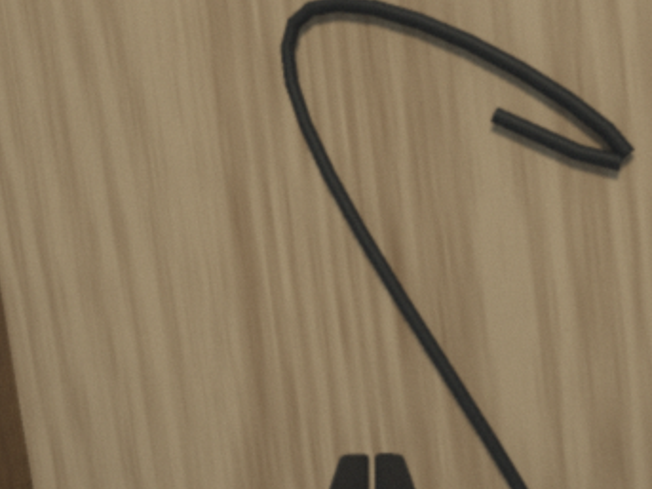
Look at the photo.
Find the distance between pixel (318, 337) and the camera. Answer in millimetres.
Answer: Around 270mm.
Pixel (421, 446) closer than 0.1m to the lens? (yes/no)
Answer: No.
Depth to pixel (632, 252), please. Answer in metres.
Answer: Around 0.222m.
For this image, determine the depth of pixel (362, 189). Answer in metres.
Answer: Around 0.262m.
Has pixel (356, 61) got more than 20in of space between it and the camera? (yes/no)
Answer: No.
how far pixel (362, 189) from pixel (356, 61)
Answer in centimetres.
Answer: Around 5.1cm.
